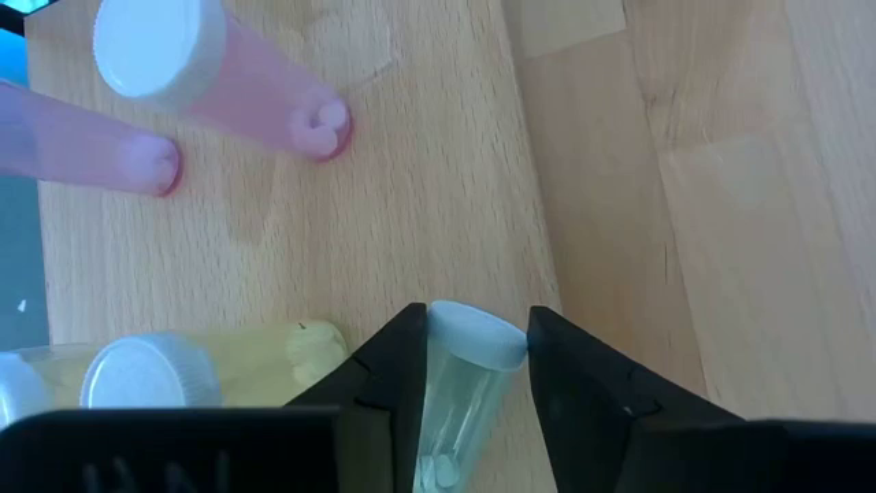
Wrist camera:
(1) If I want a cropped picture showing the round white cap @ column 482, row 340 without the yellowish bottle @ column 244, row 369, should I cut from the right or left side?
Solution: left
(2) Seen from behind a backlit sign showing this photo, does the yellowish bottle @ column 244, row 369 appear to the left or right of the round white cap @ column 482, row 340?
Solution: right
